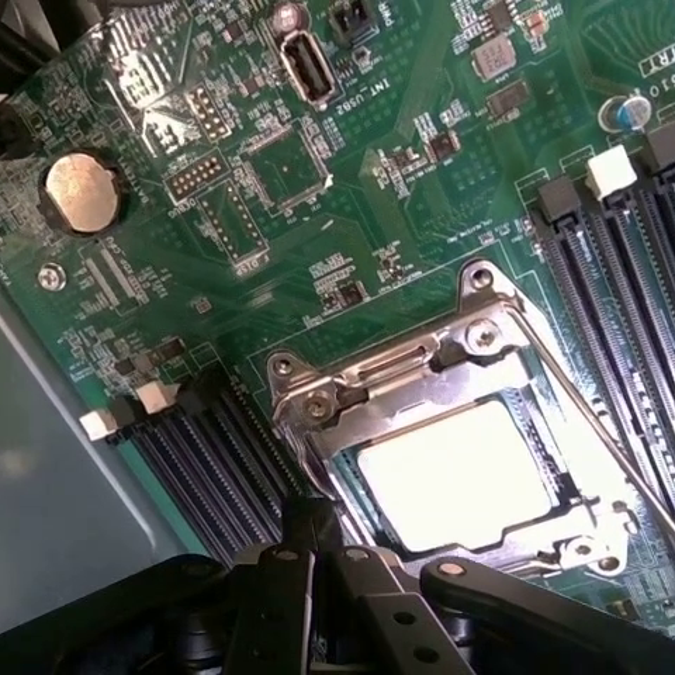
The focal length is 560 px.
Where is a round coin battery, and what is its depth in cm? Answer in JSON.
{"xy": [82, 191], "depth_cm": 14.2}
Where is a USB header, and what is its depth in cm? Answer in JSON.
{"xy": [312, 66], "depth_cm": 11.3}
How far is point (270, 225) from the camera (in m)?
0.142
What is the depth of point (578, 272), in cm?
12.9
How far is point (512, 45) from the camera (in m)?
0.117
